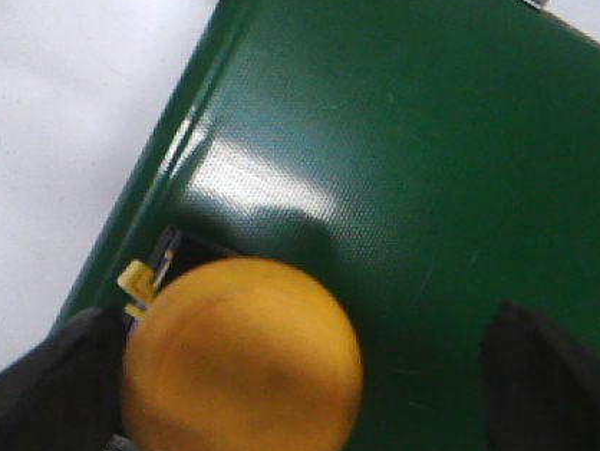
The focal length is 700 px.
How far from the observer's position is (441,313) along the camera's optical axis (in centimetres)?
19.9

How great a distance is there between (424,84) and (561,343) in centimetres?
10.6

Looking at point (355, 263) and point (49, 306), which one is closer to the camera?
point (355, 263)

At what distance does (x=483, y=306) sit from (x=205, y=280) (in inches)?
4.27

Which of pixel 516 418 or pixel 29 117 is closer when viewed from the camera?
pixel 516 418

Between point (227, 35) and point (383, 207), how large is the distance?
62mm

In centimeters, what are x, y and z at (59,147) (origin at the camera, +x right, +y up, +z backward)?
(-8.2, 2.7, -24.0)

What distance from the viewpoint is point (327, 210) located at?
0.19 meters

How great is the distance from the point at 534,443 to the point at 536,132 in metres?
0.12

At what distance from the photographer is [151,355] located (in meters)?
0.12

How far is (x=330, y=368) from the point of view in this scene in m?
0.12

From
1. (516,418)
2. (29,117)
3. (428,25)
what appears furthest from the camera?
(29,117)

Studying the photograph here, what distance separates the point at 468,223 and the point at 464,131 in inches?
1.02

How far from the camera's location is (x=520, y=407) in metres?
0.11

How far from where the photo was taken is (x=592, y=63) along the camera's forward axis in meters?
0.20

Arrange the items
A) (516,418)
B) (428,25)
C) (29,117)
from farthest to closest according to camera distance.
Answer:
(29,117) > (428,25) > (516,418)

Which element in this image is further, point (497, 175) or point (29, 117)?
point (29, 117)

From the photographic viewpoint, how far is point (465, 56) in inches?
7.58

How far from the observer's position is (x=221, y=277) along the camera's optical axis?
11.8cm

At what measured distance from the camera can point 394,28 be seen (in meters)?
0.19

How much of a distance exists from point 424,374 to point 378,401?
0.01 metres

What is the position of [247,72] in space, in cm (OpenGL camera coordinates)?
(-1.4, 4.0, -18.1)

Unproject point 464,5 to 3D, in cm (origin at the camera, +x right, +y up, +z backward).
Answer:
(4.5, 6.0, -19.0)
